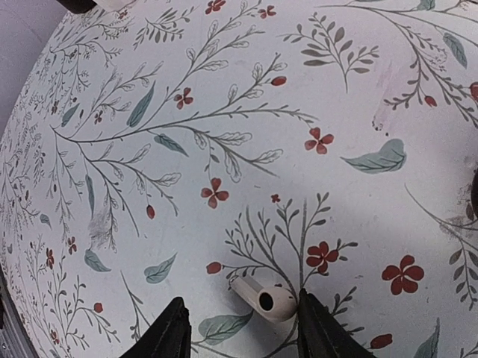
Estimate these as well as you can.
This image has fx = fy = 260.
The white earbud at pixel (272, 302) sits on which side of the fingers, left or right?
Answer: right
